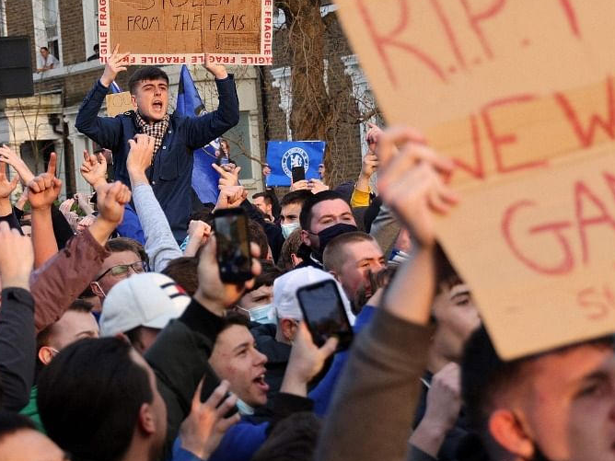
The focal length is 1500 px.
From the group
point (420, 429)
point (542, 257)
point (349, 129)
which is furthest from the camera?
point (349, 129)

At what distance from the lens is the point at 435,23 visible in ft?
7.90

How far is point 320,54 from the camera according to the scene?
56.1 ft

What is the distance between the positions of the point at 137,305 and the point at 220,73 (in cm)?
484

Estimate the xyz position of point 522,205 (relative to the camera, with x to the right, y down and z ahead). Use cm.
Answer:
(33, -4, 233)

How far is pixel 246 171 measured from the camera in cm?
3123

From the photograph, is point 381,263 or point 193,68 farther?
point 193,68

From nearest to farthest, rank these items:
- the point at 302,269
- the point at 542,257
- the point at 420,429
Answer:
the point at 542,257, the point at 420,429, the point at 302,269

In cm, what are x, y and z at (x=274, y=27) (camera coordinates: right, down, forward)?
(-45, -279, 2058)

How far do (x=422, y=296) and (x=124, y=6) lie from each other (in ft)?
25.4

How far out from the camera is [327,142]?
1712 cm

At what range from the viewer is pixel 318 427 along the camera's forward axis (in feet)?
11.3

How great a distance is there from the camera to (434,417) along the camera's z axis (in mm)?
3454

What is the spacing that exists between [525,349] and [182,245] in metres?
6.82

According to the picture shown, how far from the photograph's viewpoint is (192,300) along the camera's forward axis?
3.88m

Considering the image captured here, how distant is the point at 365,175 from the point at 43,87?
3017cm

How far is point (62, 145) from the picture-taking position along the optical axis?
3852cm

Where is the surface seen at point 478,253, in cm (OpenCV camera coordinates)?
(26, 4, 229)

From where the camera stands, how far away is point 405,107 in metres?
2.38

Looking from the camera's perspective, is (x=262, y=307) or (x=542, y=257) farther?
(x=262, y=307)

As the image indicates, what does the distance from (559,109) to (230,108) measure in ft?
21.6

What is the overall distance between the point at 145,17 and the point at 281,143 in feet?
14.3

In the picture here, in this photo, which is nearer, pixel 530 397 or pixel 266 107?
pixel 530 397
